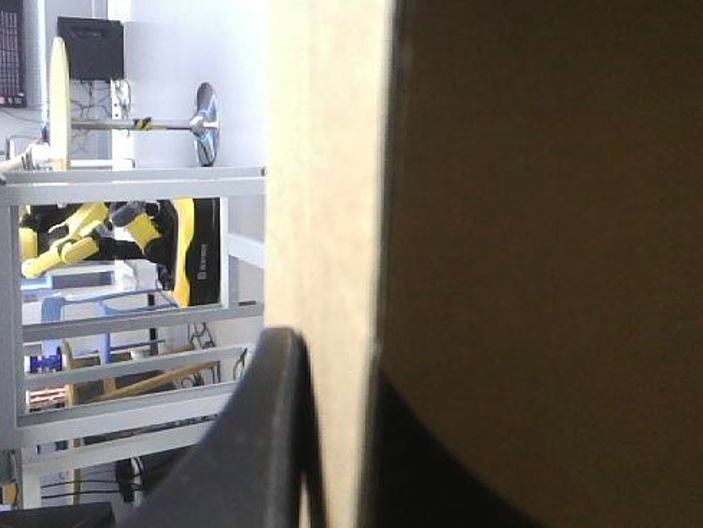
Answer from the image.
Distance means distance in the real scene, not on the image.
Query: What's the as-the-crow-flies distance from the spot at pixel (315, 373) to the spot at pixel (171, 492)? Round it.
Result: 3 centimeters
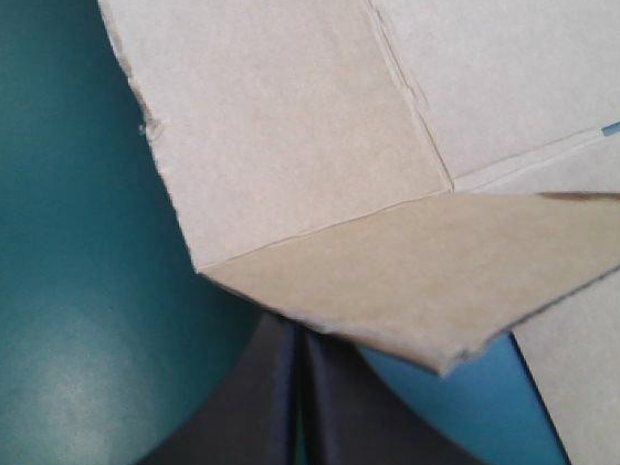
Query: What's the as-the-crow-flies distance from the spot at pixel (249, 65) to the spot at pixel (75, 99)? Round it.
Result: 7 centimeters
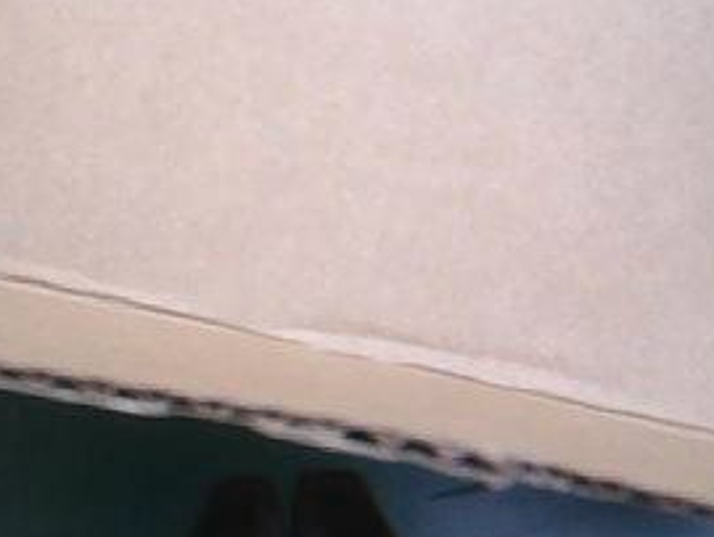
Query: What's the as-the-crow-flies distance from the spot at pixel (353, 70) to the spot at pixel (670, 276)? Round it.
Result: 6 centimeters
